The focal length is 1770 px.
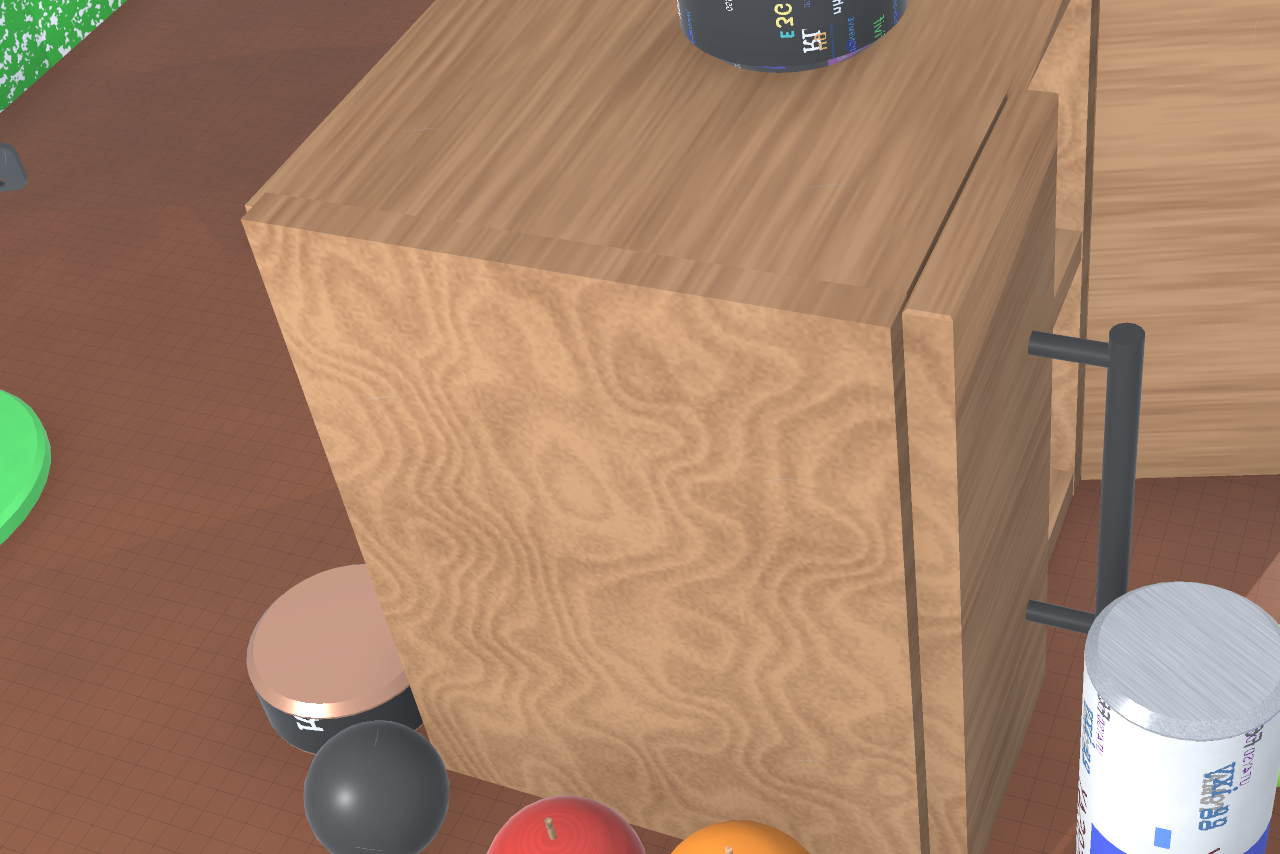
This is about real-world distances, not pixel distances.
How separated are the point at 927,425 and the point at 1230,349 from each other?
29.7 centimetres

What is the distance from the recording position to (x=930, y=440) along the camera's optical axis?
499 millimetres

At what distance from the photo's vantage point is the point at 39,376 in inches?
38.18

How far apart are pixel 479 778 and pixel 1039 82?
35.5 centimetres

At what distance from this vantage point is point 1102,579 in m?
0.621

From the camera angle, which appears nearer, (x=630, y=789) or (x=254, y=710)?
(x=630, y=789)

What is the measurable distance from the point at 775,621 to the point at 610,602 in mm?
62

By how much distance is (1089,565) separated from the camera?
2.514ft

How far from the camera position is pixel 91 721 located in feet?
2.564

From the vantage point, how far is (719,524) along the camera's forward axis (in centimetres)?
55.1

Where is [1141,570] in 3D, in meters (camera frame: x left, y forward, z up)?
(-0.216, 0.760, -0.062)

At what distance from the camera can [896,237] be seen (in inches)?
19.44

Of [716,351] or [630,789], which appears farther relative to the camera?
[630,789]

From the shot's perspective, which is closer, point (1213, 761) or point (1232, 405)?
point (1213, 761)

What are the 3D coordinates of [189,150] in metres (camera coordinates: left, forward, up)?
(0.285, 1.119, 0.175)

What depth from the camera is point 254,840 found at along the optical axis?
0.722m

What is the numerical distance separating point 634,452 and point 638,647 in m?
0.099

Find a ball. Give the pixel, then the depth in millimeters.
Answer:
(376, 790), 668 millimeters
